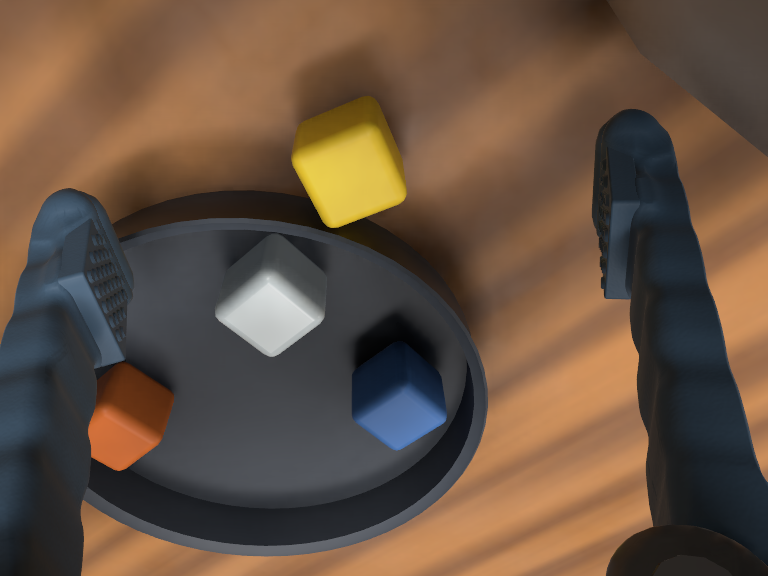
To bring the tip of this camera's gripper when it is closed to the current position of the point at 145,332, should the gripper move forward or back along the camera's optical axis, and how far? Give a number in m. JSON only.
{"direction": "forward", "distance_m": 0.077}

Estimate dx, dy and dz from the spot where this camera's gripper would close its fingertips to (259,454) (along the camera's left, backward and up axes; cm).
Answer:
(4.7, -11.9, -9.7)

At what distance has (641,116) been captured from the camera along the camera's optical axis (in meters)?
0.153

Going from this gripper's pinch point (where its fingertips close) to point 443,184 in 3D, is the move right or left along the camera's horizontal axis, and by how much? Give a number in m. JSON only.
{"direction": "right", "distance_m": 0.029}

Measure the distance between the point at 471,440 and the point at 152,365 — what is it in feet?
0.427

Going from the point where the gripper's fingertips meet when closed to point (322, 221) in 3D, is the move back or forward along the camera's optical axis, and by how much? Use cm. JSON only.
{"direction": "forward", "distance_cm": 3.7}

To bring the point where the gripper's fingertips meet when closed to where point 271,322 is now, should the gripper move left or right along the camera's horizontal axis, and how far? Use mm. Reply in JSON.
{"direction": "left", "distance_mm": 28}

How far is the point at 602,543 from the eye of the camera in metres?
0.350

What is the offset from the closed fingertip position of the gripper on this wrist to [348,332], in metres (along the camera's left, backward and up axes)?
(0.005, -0.080, -0.040)

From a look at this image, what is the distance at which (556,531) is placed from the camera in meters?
0.343

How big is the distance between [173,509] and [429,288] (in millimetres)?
170

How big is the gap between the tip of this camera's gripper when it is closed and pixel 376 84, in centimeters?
5.0

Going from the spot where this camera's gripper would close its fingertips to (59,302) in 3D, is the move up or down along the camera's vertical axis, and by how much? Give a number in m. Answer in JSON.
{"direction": "down", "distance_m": 0.026}

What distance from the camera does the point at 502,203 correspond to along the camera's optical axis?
0.230 metres

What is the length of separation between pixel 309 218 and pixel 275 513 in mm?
168

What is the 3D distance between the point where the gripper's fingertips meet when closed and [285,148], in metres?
0.052

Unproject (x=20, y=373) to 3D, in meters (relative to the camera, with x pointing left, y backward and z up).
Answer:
(0.065, -0.117, -0.015)

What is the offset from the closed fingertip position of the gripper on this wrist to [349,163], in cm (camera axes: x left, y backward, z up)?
(0.2, -1.4, 1.3)

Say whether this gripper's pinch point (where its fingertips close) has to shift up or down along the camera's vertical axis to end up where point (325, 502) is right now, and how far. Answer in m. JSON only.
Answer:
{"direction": "down", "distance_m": 0.125}

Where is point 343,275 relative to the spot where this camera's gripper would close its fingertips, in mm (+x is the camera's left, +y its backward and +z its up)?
(6, -65, -18)
